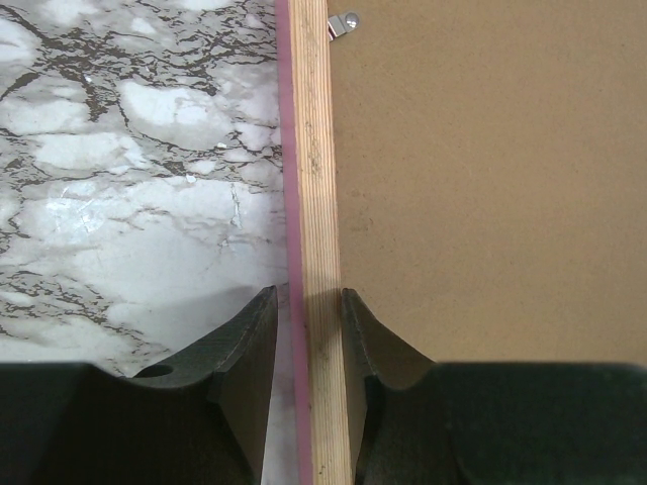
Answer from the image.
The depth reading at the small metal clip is 16.5 cm.
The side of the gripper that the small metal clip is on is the right.
